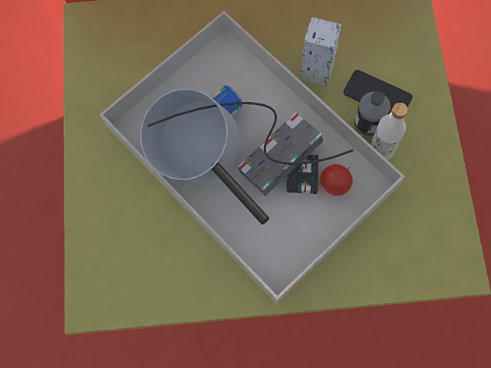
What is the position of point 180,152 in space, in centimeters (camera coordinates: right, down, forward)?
(-15.2, -7.5, 155.1)

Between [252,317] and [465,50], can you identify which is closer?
[252,317]

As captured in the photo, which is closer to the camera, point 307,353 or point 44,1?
point 307,353

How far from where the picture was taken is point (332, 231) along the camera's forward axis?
1.53 metres

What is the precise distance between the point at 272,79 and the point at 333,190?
0.34 m

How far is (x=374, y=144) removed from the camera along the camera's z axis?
5.024ft

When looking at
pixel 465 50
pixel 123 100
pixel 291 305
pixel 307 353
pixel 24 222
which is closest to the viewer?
pixel 291 305

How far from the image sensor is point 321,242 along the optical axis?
1519 mm

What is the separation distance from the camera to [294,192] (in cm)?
155.1

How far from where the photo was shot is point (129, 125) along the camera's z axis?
5.332 feet

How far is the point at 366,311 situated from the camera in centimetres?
215.1

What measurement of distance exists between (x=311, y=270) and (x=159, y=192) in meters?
0.40

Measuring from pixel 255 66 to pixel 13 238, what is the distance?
112.4cm

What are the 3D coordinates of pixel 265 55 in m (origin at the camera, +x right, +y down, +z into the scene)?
(0.048, -0.313, 1.613)

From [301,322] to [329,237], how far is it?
0.70 meters

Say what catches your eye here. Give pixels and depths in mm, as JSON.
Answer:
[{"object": "phone", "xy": [373, 83], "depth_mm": 1632}]

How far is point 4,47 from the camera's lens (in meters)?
2.50

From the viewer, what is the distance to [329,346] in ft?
6.96
